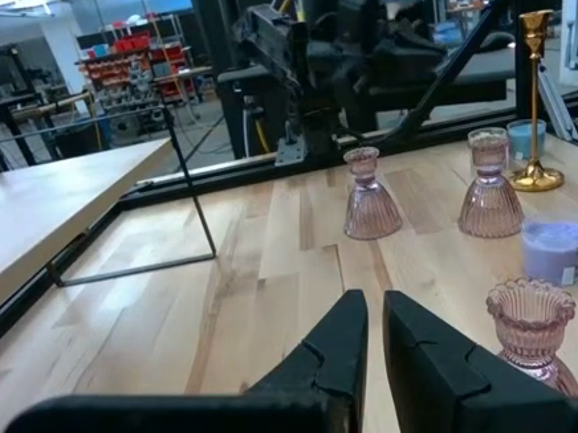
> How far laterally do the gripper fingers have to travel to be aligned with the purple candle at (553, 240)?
Looks like 15.9 centimeters right.
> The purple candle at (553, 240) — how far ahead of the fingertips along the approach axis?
That'd be 21.5 centimeters.
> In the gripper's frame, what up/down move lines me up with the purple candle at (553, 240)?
Go 6.4 centimeters down.
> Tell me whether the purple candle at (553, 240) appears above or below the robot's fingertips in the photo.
In the photo, the purple candle at (553, 240) is above the robot's fingertips.
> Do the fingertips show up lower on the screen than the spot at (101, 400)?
No.
